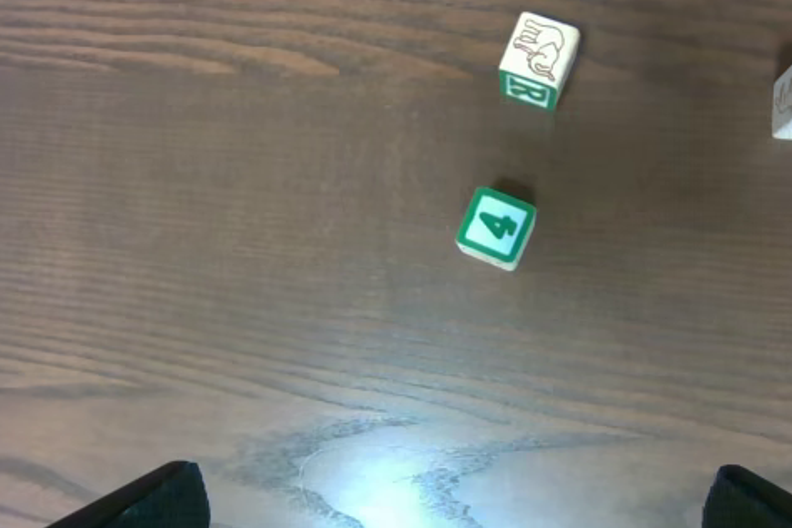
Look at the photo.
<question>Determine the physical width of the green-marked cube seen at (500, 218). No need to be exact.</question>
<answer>3 cm.</answer>
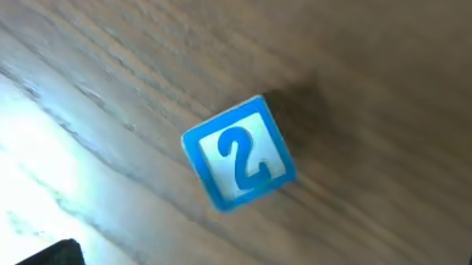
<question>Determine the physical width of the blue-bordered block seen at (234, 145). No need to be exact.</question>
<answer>3 cm.</answer>
